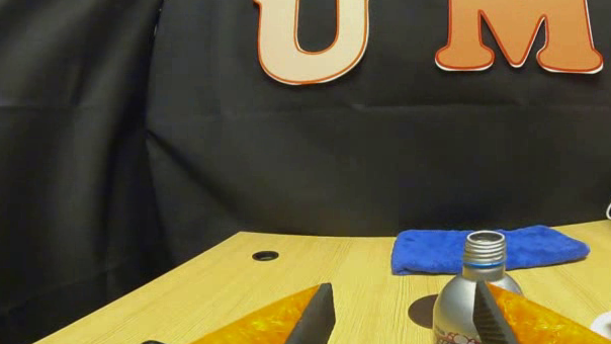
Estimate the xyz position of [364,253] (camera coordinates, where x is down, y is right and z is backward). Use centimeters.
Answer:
(17.4, 10.4, -58.2)

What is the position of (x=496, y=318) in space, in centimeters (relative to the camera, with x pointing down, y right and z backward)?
(6.6, 6.7, -9.6)

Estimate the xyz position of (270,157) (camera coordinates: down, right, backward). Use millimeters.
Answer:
(-35, -77, -698)

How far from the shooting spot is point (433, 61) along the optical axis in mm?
540

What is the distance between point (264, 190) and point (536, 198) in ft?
1.926

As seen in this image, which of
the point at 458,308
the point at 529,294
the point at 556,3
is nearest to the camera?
the point at 458,308

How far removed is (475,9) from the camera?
48.1 centimetres

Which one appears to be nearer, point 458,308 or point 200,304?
point 458,308

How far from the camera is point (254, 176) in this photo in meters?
0.721

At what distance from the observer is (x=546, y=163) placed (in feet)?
1.672

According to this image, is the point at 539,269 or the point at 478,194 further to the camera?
the point at 478,194

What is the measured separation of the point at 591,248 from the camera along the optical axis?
15.45 inches

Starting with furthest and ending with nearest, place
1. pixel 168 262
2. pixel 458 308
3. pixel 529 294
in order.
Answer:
pixel 168 262 > pixel 529 294 > pixel 458 308

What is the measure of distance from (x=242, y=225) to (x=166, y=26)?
0.630 meters

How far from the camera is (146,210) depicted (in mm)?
770

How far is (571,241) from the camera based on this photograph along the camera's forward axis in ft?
1.328

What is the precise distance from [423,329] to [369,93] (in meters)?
0.475

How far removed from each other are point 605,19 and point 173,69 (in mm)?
1033

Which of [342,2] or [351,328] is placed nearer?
[351,328]

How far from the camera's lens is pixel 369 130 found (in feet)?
2.009

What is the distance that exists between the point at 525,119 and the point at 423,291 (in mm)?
414

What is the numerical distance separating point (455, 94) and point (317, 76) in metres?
0.280

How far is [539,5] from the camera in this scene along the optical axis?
1.407 feet
